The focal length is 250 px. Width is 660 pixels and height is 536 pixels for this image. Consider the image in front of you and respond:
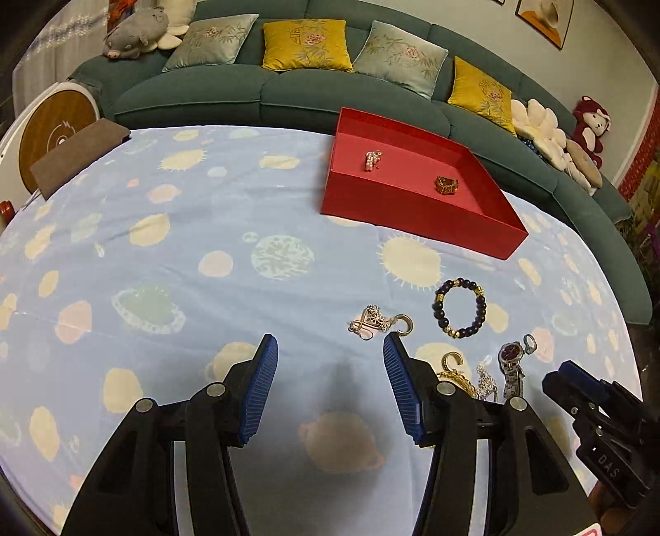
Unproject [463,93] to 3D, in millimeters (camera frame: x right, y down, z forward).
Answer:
(675, -936, 922)

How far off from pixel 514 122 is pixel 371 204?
57.13 inches

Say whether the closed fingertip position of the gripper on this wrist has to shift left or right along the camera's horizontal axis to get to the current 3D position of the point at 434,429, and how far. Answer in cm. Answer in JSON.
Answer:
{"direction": "right", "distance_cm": 3.2}

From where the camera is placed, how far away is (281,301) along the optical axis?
7.17 inches

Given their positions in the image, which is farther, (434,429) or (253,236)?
(253,236)

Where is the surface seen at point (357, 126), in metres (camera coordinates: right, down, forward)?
(0.044, -0.253, 0.375)

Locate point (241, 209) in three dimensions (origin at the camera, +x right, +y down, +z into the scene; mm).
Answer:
(-88, -66, 232)

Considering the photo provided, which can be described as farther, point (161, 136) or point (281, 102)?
point (281, 102)

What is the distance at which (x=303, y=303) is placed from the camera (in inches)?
7.29

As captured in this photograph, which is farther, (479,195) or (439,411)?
(479,195)

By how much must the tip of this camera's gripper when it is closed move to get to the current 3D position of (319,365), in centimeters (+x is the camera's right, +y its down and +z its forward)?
(-0.8, 2.2, 2.9)

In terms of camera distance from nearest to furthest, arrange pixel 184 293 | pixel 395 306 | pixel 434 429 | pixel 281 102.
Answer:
1. pixel 434 429
2. pixel 184 293
3. pixel 395 306
4. pixel 281 102

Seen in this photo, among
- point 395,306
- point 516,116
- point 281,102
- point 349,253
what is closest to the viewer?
point 395,306

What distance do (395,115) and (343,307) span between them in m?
0.843

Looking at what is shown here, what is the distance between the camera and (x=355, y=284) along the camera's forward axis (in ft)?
0.669

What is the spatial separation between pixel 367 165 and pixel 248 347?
27.0 cm

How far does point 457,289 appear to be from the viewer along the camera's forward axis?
0.222 metres

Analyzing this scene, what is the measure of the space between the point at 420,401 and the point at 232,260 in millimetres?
172

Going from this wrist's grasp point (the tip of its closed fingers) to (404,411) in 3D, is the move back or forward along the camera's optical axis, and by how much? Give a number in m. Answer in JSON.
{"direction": "back", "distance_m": 0.047}

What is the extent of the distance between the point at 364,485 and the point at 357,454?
0.022 meters

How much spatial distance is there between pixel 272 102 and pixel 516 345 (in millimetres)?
930

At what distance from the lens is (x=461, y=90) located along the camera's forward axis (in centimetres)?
92.2

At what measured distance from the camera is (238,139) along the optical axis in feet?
1.063

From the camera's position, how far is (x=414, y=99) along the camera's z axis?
81.4 cm

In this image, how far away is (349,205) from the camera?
0.235 meters

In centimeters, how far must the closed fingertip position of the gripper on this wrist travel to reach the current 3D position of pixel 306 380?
4.0

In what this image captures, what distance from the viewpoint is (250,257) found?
0.201 m
